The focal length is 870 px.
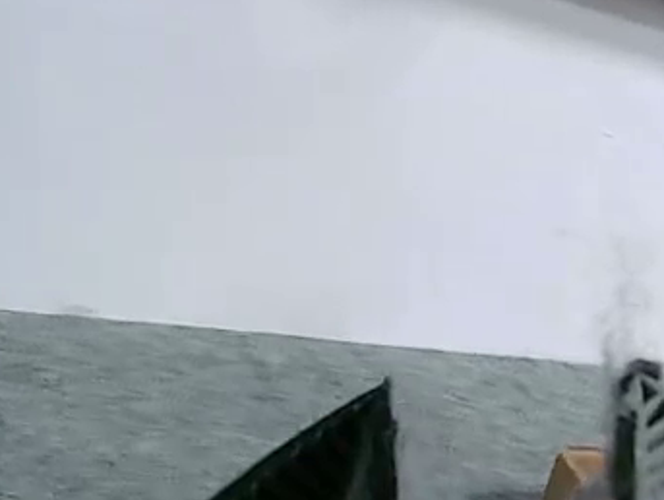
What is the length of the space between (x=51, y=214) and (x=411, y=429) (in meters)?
0.204

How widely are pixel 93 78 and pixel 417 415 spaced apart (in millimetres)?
226

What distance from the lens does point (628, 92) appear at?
0.497 m

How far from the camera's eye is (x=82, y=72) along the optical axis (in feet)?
1.388

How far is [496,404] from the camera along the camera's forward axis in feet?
1.580

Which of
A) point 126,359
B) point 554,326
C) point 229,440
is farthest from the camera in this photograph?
point 554,326

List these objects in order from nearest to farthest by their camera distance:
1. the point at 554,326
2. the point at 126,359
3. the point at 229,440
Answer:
1. the point at 229,440
2. the point at 126,359
3. the point at 554,326

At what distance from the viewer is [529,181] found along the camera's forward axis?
1.655 feet

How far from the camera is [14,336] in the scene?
17.04 inches

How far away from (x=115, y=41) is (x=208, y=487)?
20.7 cm

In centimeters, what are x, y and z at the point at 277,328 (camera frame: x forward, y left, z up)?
(49.9, 3.0, -4.4)

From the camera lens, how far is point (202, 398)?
41.9cm

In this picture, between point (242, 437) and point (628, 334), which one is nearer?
point (242, 437)

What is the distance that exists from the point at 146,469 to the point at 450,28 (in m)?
0.263

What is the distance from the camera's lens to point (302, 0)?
0.434 m

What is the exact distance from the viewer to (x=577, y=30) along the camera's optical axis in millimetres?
474

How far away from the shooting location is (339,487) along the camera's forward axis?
112 millimetres

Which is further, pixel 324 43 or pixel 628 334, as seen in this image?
pixel 628 334

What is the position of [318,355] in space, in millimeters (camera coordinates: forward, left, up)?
(486, 7, -59)

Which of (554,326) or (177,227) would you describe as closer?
(177,227)

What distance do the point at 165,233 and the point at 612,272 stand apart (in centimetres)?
27.9

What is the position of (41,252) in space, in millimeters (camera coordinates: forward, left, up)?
(450, 141, -2)

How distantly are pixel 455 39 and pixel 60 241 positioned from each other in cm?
22.4
